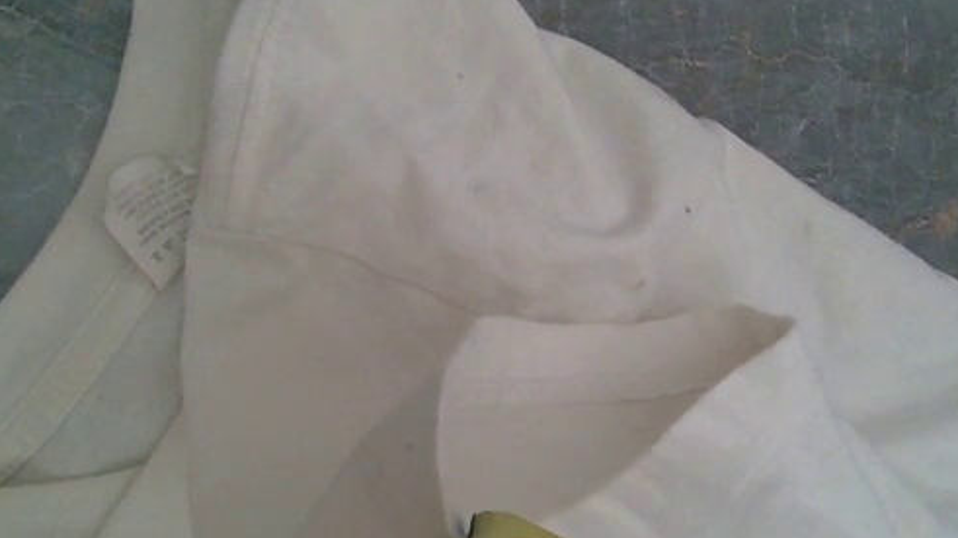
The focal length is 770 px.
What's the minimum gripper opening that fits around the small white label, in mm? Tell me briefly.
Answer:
Around 20 mm, I'd say.
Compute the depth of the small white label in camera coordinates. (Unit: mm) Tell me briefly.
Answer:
191 mm.
